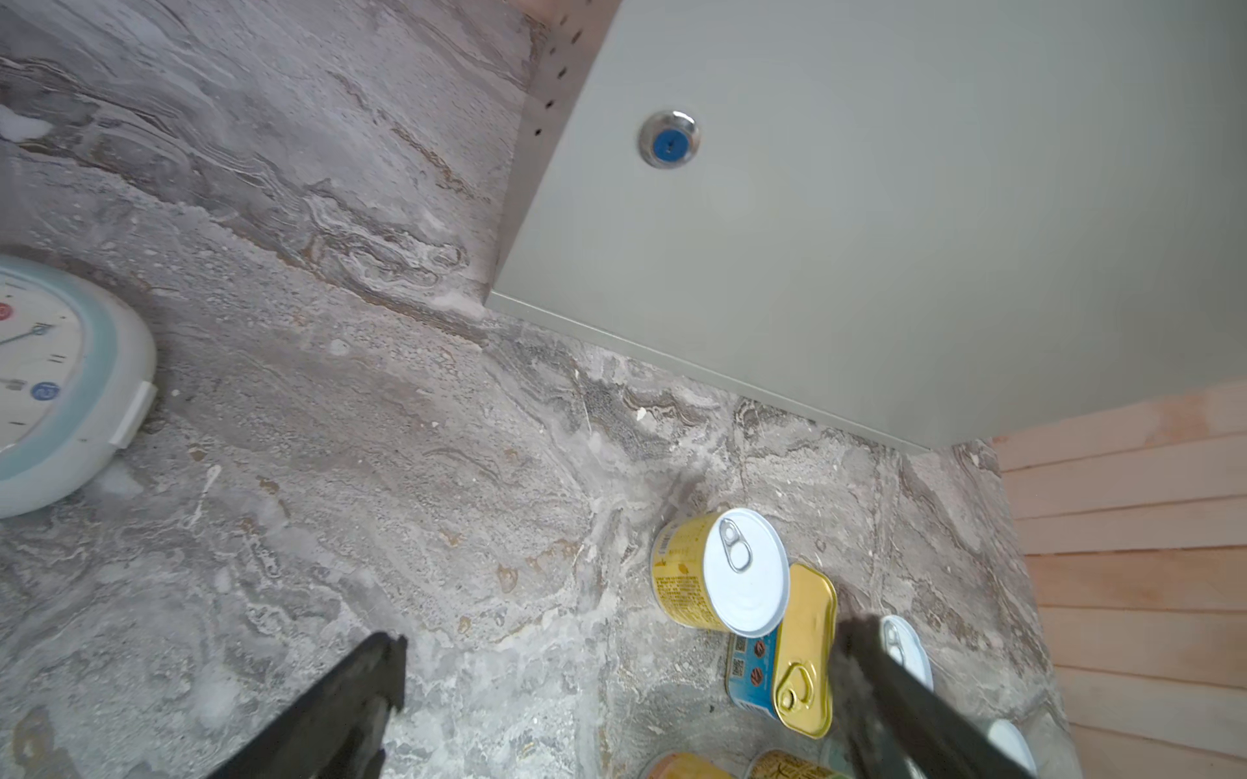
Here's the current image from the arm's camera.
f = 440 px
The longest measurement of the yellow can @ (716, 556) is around 9.4 cm.
